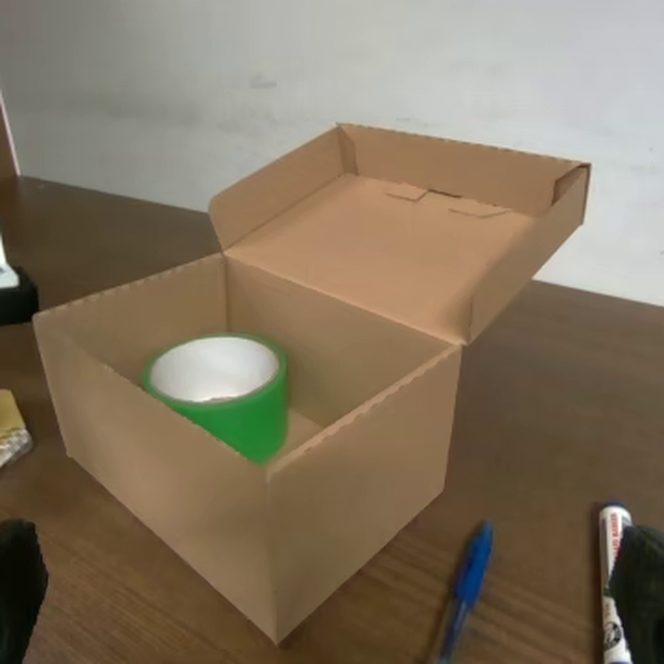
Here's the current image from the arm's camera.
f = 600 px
> Which direction in the picture, left or right, would the green tape roll travel if it were pushed directly toward the gripper?
right
> If the camera pans left, does the green tape roll leave the frame later or earlier than whatever is at the centre right now?
later
